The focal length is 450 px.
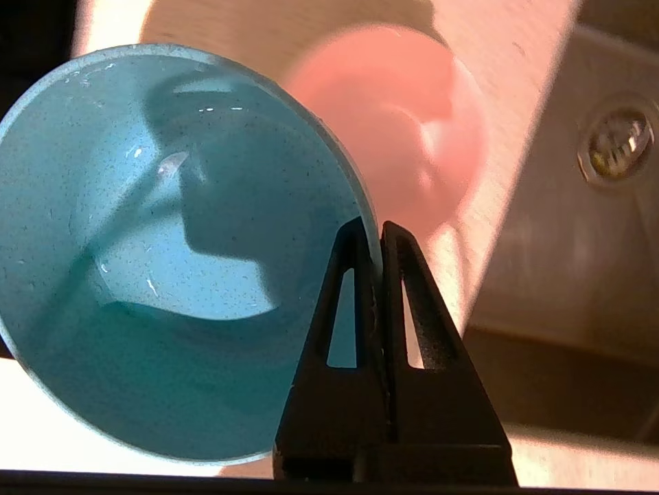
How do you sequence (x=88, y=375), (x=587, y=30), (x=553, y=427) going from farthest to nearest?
(x=587, y=30)
(x=553, y=427)
(x=88, y=375)

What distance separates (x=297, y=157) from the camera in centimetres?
16.0

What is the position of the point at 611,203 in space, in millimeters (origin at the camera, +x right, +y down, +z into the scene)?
(375, -59, 592)

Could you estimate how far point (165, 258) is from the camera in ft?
0.584

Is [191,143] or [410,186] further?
[410,186]

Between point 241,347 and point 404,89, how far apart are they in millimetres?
202

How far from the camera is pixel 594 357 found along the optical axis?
0.611m

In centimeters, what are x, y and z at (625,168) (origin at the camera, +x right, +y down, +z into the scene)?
(38.9, -10.4, 58.5)

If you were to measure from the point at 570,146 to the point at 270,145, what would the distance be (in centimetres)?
52.2

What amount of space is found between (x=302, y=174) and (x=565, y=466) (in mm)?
391

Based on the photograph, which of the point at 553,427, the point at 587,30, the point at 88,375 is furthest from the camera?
the point at 587,30

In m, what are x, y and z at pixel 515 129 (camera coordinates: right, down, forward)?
(0.133, -0.084, 0.318)

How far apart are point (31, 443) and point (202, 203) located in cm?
26.4

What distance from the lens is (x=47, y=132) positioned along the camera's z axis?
0.447 ft

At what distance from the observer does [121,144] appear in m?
0.158

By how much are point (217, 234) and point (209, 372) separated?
0.174ft

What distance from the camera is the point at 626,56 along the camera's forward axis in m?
0.544

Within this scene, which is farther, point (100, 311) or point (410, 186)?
point (410, 186)

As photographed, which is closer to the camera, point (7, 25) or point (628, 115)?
point (7, 25)

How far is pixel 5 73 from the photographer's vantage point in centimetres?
25.0

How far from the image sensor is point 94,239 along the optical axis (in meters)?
0.172

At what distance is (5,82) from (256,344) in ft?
0.716

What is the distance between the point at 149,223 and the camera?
17.4cm
